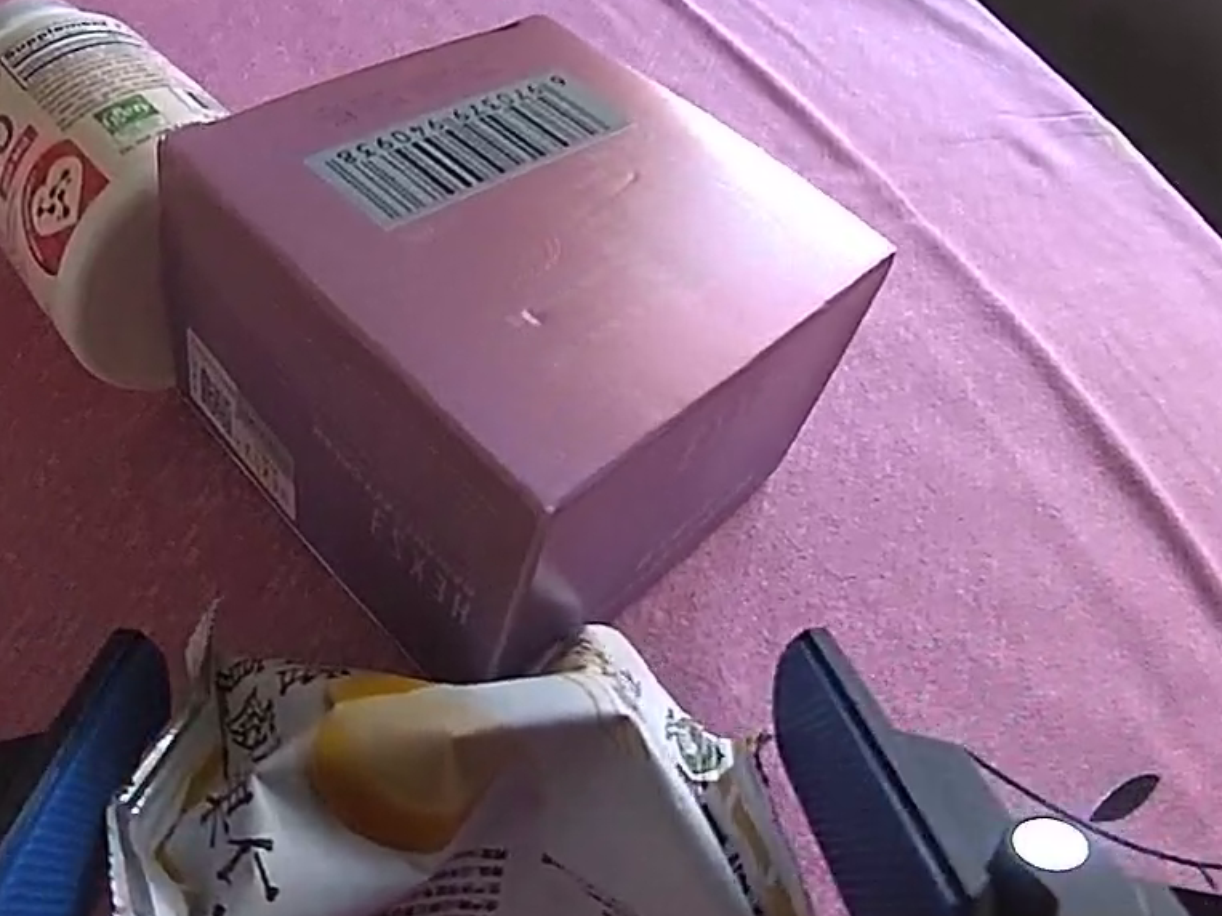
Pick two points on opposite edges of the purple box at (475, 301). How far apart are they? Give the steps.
True size ≈ 8.8 cm
Edges: (269, 493), (688, 104)
Size in pixels = √((688 - 269)² + (493 - 104)²) = 572 px
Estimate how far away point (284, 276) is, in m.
0.114
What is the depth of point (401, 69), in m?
0.144
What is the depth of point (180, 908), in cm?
8.3
